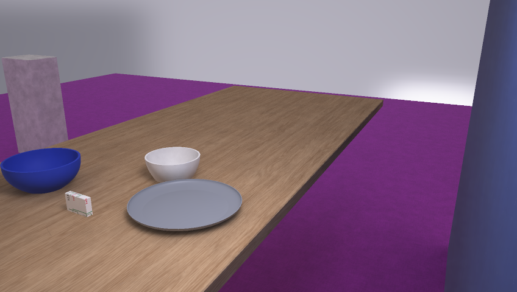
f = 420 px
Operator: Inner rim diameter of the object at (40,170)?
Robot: 146 mm
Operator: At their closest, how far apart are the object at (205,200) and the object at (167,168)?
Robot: 9 mm
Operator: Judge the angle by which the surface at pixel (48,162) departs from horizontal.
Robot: 64°
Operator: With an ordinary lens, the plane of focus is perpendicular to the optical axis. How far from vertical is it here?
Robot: 18°
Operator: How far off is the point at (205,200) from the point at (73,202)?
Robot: 248 mm
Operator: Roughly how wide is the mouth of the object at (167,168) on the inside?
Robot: 117 mm
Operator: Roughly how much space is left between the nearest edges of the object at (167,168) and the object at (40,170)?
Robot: 137 mm
